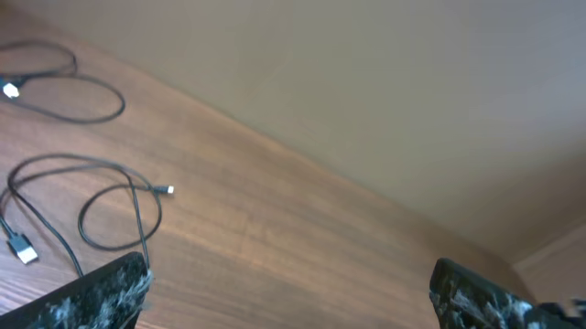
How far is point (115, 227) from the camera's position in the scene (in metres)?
0.378

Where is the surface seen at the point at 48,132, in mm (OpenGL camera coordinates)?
(-355, 47, -424)

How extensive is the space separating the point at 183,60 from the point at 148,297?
508 millimetres

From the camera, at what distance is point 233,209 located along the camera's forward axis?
50.7 cm

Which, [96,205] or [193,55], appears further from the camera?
[193,55]

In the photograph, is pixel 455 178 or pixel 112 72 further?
pixel 455 178

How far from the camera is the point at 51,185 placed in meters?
0.372

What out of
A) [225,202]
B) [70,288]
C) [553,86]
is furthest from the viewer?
[553,86]

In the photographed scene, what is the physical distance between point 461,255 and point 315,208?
504 mm

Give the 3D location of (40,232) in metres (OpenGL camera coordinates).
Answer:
(-0.282, -0.075, -0.328)

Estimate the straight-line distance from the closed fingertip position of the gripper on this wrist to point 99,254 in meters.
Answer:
0.344

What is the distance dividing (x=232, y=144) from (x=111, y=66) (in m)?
0.300

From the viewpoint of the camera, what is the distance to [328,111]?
0.712 m

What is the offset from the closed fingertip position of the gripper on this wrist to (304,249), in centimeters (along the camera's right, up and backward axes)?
(2.0, -11.6, -43.5)

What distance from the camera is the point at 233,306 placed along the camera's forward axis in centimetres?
38.4

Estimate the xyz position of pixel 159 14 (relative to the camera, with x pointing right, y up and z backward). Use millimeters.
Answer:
(-276, 313, -607)

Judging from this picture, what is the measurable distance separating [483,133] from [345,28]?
428mm

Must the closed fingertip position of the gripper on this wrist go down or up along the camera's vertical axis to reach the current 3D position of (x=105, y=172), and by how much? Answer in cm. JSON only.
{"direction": "up", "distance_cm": 2.4}

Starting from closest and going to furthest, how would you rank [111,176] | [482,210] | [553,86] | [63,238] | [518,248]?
[63,238], [111,176], [553,86], [482,210], [518,248]

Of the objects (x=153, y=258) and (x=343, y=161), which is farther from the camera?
(x=343, y=161)

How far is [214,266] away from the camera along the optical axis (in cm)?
41.2

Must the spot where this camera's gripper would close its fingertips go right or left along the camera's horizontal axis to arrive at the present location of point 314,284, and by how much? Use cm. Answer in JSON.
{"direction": "right", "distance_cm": 3.5}

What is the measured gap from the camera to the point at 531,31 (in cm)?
58.7

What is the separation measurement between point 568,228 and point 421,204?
1.502ft

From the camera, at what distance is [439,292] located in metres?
0.091

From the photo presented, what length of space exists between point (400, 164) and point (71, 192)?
0.700 meters

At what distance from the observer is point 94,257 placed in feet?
1.113
